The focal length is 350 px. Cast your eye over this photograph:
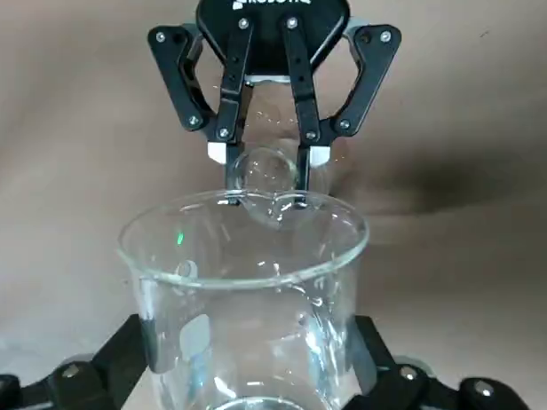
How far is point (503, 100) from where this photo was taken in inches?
13.70

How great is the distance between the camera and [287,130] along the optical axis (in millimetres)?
358

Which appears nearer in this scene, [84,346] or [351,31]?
[351,31]

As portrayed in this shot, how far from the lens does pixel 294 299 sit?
0.193 meters

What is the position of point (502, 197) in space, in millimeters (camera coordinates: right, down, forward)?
(233, -8, 350)

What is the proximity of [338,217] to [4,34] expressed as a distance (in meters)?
0.405

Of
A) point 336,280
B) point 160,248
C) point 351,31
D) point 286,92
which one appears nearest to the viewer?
point 351,31

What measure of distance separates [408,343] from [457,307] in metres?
0.063

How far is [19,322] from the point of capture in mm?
375

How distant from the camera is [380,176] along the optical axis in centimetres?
35.5

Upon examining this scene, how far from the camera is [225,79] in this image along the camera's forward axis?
0.572ft

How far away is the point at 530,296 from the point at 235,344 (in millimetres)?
338

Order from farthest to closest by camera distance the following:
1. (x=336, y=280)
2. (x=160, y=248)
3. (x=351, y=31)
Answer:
(x=336, y=280) > (x=160, y=248) > (x=351, y=31)

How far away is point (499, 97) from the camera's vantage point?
34.8 centimetres

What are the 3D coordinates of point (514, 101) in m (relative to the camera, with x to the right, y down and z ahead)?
(0.243, -0.105, 0.347)

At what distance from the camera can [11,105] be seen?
0.370 meters

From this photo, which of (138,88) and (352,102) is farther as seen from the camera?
(138,88)

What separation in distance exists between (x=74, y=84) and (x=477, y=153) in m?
0.429

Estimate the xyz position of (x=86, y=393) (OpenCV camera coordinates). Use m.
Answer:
(-0.047, 0.047, 0.084)

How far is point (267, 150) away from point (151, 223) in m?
0.147

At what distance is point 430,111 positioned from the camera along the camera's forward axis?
13.83 inches

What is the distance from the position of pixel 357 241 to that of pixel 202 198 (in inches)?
5.07
